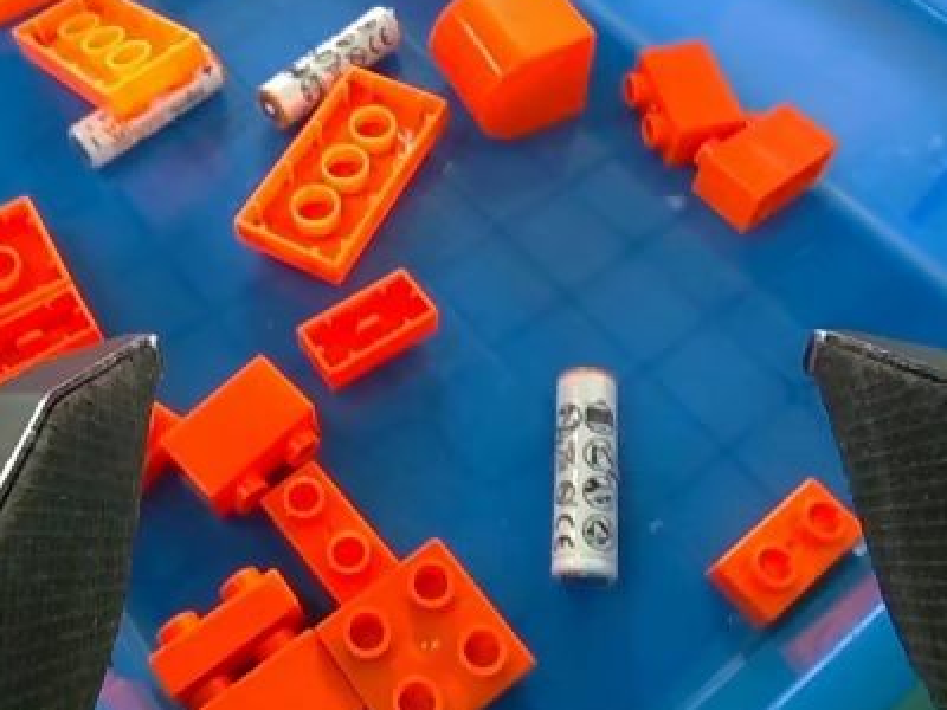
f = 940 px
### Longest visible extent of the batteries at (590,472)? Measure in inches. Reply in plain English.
I'd put the batteries at (590,472) at 2 inches.

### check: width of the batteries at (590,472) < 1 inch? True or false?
true

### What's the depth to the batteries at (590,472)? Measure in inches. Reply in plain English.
It's roughly 8 inches from the lens.

